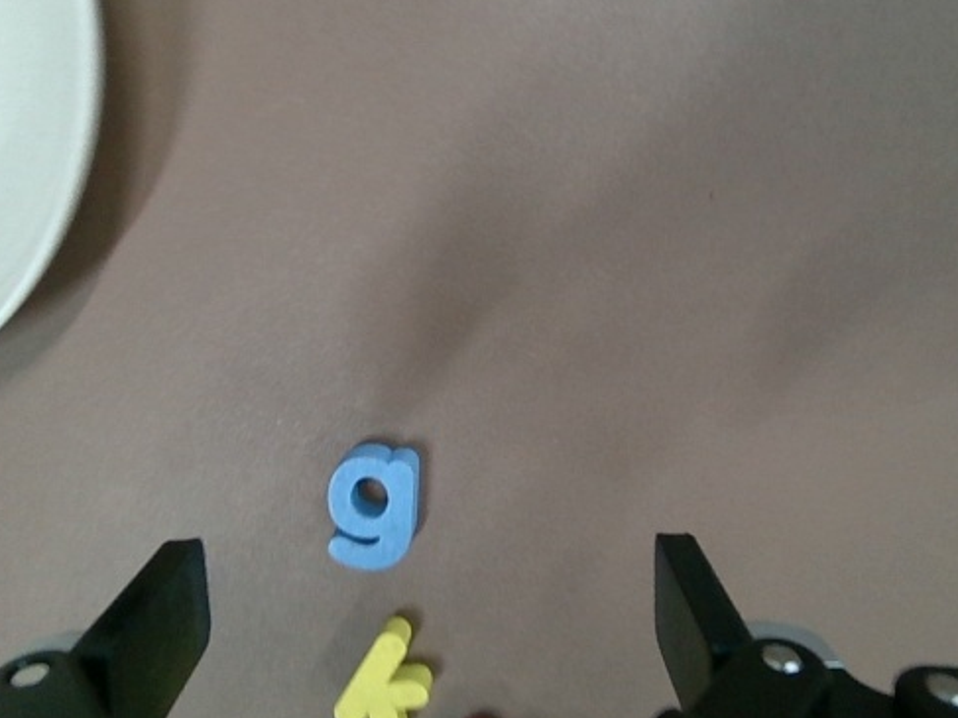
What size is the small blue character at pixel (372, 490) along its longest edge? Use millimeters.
34 millimeters

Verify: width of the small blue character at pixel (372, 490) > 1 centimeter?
yes

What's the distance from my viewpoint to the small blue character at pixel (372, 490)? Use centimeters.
20.9 centimeters

